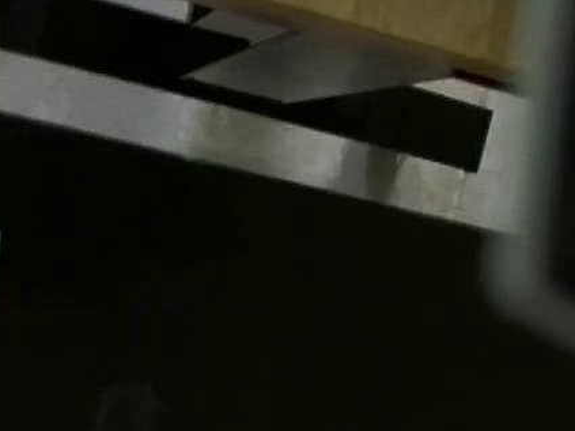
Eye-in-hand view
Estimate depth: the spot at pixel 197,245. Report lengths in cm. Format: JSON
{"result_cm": 41.7}
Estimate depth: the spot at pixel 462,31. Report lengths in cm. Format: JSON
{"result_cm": 45.0}
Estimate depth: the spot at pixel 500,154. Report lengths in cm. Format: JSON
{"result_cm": 121.8}
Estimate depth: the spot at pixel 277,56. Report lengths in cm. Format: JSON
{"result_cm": 68.6}
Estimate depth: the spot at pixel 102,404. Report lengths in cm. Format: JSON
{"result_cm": 41.0}
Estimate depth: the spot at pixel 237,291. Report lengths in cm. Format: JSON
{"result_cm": 42.2}
